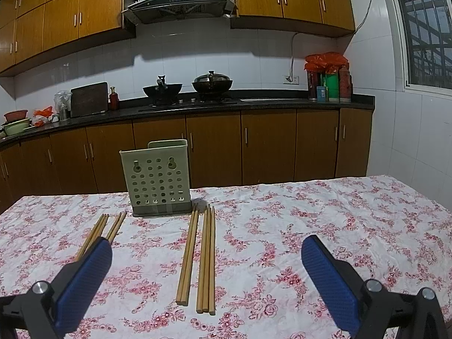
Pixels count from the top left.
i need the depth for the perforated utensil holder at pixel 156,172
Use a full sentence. The z-distance from the camera to the perforated utensil holder at pixel 156,172 is 44.2 cm.
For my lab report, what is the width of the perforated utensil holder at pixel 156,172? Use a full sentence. The perforated utensil holder at pixel 156,172 has a width of 12.9 cm.
